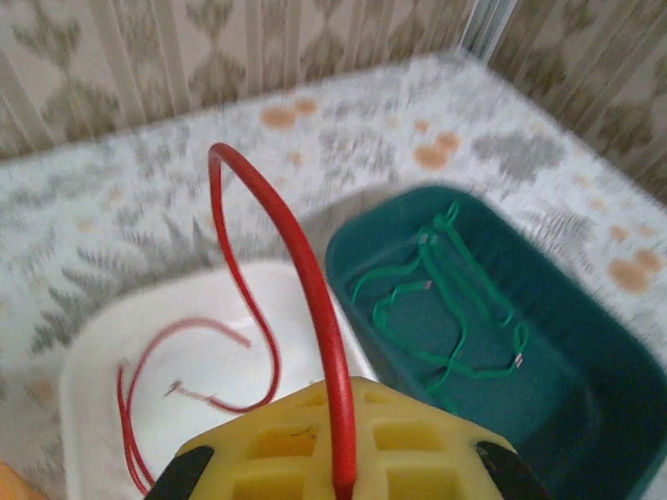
Can you measure the spot at [231, 173] to the glossy teal tray at [584, 349]? (Unit: mm) Return JSON.
=> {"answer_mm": 351}
Guess how far the glossy teal tray at [584, 349] is from the lens. (Unit: mm) Return JSON.
=> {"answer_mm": 318}
the depth at the white tray at [88, 354]? (Unit: mm) Return JSON.
=> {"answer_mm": 233}
Give the depth of the spot at [90, 273] relative to the camera. (Unit: mm) Return JSON.
=> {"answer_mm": 325}
